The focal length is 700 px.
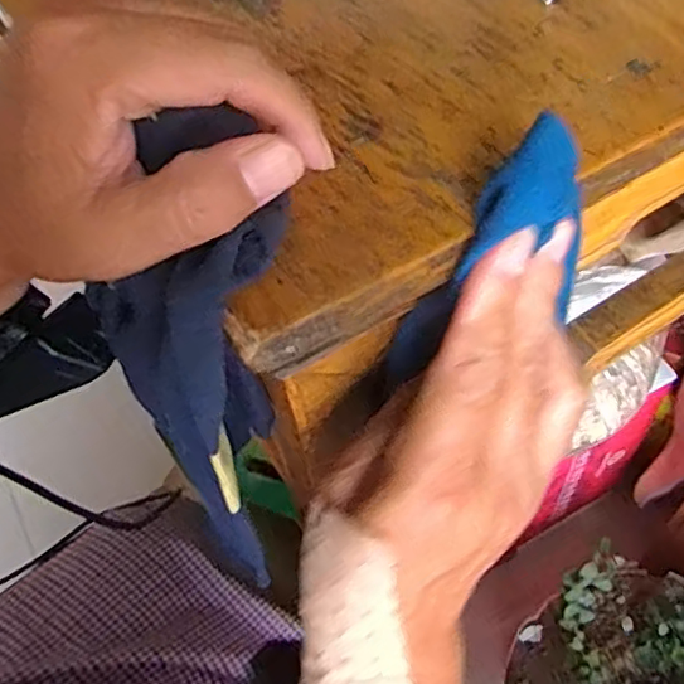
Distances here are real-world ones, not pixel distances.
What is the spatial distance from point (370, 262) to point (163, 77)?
74mm

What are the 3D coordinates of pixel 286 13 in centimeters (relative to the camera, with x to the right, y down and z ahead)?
(-2.0, -13.7, 29.9)

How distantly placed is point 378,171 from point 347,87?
0.164ft

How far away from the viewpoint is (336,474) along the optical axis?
238 mm

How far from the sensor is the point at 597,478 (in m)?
0.92

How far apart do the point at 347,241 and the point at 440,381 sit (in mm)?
51

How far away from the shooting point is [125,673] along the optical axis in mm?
532

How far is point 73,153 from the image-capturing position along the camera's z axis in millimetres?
195

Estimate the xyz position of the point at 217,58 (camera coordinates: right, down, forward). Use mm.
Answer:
(-31, -75, 191)

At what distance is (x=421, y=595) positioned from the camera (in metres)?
0.22

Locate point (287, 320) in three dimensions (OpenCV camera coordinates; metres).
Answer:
(-0.013, -0.006, 0.200)

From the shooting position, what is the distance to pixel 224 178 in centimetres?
19.2

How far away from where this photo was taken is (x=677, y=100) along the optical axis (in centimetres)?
24.6

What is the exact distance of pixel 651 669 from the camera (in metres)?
0.70

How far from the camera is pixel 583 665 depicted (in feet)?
2.28
